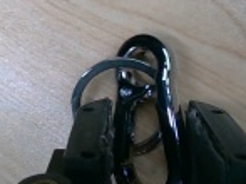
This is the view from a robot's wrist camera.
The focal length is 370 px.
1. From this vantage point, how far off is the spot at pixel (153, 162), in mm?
101
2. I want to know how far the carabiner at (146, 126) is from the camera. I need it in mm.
98
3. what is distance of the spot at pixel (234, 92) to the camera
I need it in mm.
105
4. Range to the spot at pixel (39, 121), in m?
0.114
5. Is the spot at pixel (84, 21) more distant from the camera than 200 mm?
nope
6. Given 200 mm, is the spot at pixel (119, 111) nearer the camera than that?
yep
